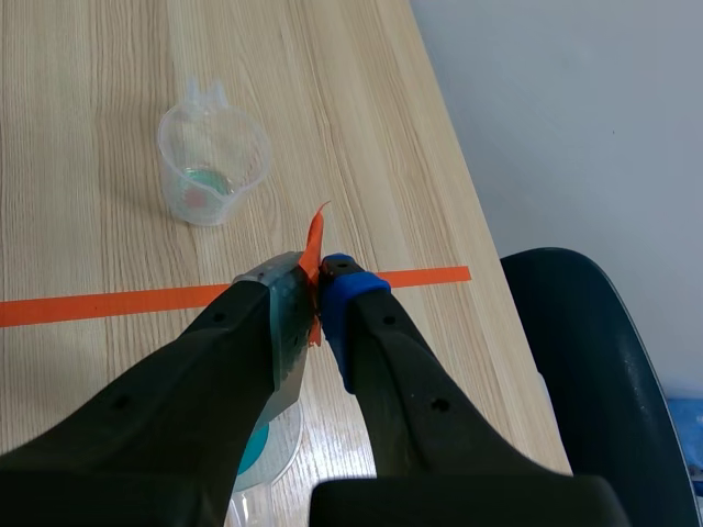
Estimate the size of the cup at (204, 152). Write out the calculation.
Actual size ≈ 10.8 cm
Endpoints: (164, 199), (242, 111)
Apparent size = √((242 − 164)² + (199 − 111)²) = 118 px
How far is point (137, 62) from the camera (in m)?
0.455
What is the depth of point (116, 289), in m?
0.365
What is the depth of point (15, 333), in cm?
32.1
